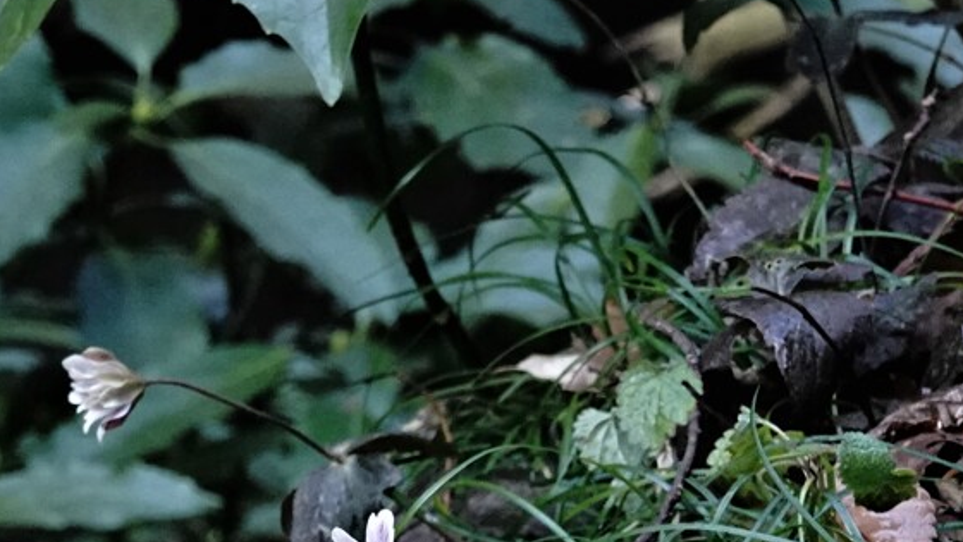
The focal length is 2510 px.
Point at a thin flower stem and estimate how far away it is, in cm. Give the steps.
Pixel: (248, 412)
Edges: (145, 379), (334, 453)
Apparent size = sqrt((334 - 145)^2 + (453 - 379)^2) = 203 px
Actual size: about 4.6 cm
Distance = focal length * actual size / apparent size = 2510 * 4.6 / 203 = 56.9 cm
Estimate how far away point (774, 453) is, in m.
0.566
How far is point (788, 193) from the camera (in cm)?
64.6
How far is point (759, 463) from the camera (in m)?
0.561
